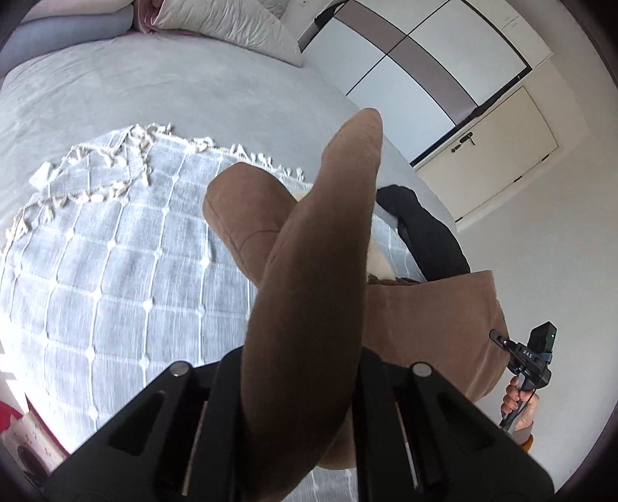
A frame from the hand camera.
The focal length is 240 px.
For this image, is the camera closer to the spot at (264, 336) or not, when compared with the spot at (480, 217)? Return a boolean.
True

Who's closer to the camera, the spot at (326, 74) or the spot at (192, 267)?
The spot at (192, 267).

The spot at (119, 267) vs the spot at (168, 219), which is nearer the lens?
The spot at (119, 267).

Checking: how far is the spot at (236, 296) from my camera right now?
Approximately 277 millimeters.

